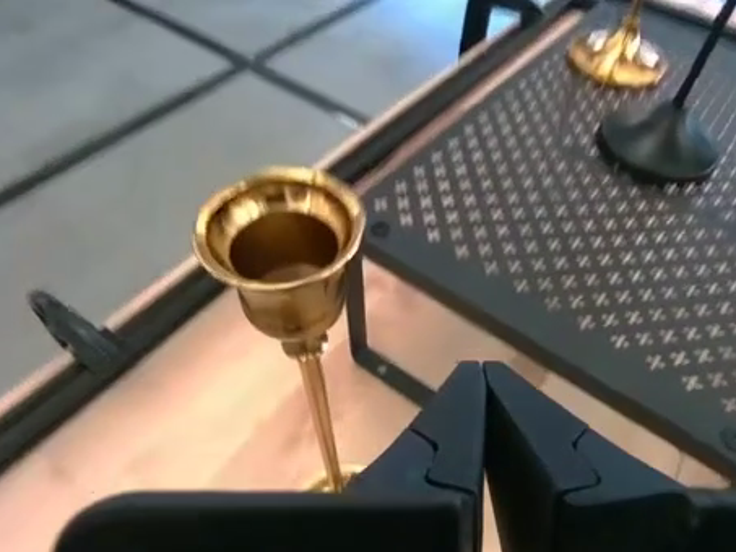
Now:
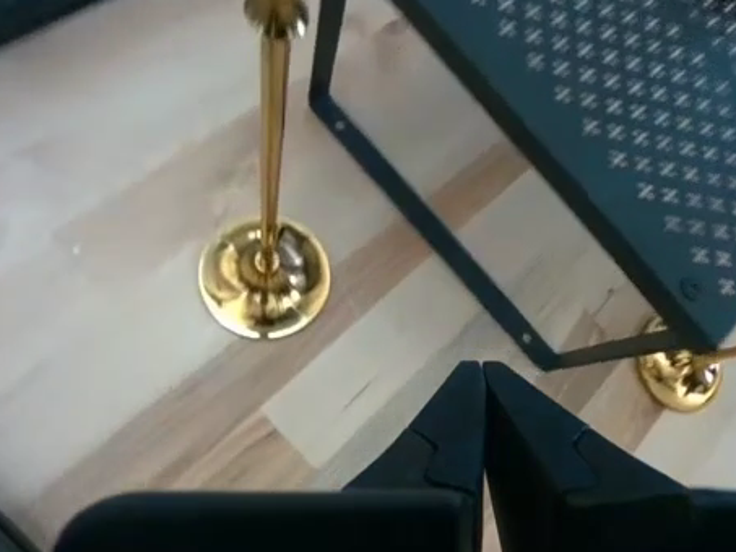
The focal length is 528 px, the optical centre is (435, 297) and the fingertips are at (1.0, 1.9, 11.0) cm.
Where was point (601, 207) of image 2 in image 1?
[622, 389]
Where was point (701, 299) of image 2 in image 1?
out of view
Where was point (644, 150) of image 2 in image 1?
[640, 326]
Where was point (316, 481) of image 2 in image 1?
out of view
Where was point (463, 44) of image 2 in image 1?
[459, 290]
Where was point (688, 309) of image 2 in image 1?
out of view
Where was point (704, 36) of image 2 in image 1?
[658, 218]
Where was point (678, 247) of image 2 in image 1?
[706, 403]
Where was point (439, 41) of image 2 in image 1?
[440, 293]
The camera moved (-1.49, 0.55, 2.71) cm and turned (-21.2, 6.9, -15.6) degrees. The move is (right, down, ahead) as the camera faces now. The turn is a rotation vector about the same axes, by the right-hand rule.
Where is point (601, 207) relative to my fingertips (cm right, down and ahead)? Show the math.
Same point in image 1: (622, 389)
Lens distortion: small
Corrected for the turn = (622, 389) rotated by (21.2, -6.9, 15.6) degrees = (548, 231)
Parallax in x = 548 - 601 = -53 px
Pixels from centre = 548 - 435 = 113 px
Depth = (focal length · move right - pixels from centre · move ahead) / parallax = (528 · (-1.49) - 113 · 2.71) / (-53) = (-786.72 - 306.23) / (-53) = -1092.95 / (-53) = 20.6 cm
Right of the camera = (x - centre x) · depth / focal length = (601 - 435) · 20.6 / 528 = 6.5 cm
Down from the camera = (y - centre y) · depth / focal length = (207 - 297) · 20.6 / 528 = -3.5 cm
From the fingertips = (right, down, depth) - fingertips = (6.5, -3.5, 20.6) - (1.0, 1.9, 11.0) = (5.5, -5.4, 9.6) cm
Between the fingers? no
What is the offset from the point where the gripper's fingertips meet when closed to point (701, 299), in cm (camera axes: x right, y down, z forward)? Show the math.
Same point in image 1: out of view, so can't triangulate
Estimated depth ≈ 20.4 cm
Right of the camera = (x - centre x) · depth / focal length = (701 - 435) · 20.4 / 528 = 10.3 cm
Down from the camera = (y - centre y) · depth / focal length = (299 - 297) · 20.4 / 528 = 0.1 cm
From the fingertips = (right, down, depth) - fingertips = (10.3, 0.1, 20.4) - (1.0, 1.9, 11.0) = (9.3, -1.8, 9.4) cm
Between the fingers? no
